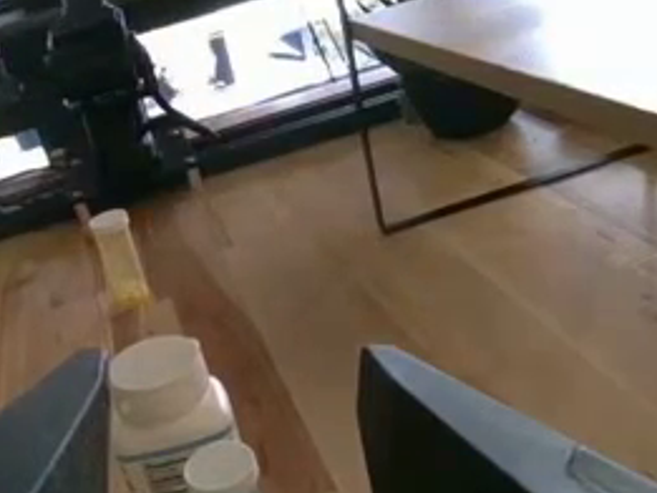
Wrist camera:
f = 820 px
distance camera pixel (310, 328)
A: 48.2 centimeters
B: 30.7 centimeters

A

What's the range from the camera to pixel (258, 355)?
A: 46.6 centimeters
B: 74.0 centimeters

A

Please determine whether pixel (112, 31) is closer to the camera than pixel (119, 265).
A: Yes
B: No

B

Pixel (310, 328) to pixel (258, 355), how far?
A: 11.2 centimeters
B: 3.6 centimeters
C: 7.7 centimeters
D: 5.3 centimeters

B

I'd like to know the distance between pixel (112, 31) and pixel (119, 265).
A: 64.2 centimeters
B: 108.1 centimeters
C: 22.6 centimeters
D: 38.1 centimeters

C

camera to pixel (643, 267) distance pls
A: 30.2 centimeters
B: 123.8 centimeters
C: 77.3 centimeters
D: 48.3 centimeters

D

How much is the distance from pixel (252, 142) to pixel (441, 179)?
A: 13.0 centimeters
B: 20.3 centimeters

B

